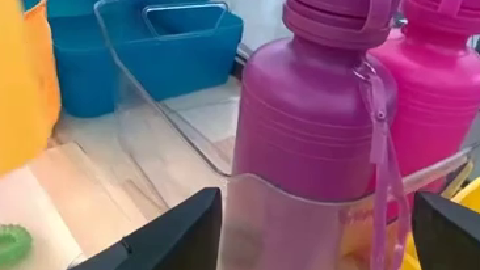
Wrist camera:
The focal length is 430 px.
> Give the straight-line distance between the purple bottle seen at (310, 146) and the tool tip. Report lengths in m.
0.072
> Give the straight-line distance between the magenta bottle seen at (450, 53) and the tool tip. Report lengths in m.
0.147
